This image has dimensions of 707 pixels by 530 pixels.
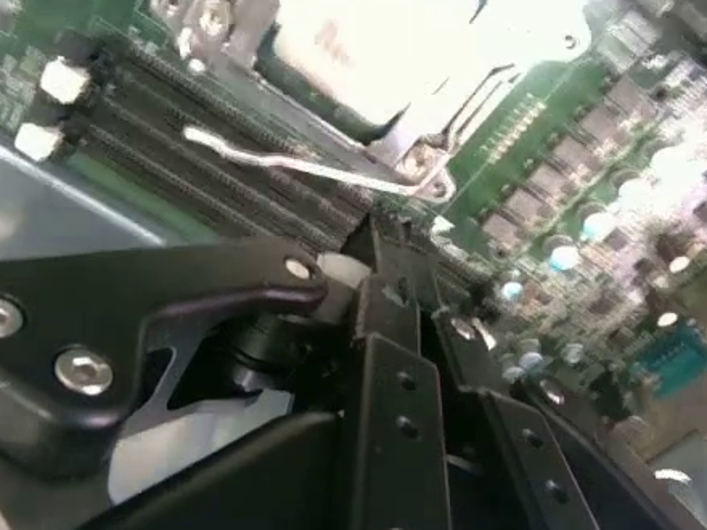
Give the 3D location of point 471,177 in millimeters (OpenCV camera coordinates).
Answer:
(36, -27, 198)

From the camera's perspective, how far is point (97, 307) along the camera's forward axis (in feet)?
0.26

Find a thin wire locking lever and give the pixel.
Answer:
(299, 161)

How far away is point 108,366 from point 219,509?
0.067 ft

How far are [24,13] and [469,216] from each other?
0.465 feet

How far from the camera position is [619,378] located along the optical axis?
0.24m

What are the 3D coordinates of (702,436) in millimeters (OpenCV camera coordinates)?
(116, 57, 210)

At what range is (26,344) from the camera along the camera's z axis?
0.224 ft

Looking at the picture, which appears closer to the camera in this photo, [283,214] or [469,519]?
[469,519]

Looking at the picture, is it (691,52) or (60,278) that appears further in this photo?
(691,52)

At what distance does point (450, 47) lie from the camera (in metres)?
0.17

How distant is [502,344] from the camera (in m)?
0.23

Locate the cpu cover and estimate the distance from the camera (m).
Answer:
(237,4), 0.166 m

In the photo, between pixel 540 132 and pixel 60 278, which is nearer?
pixel 60 278

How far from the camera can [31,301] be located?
7.4cm

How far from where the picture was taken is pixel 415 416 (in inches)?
3.36

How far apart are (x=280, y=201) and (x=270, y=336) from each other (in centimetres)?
10.2

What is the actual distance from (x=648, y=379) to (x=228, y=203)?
163mm

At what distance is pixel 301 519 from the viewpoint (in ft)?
0.23
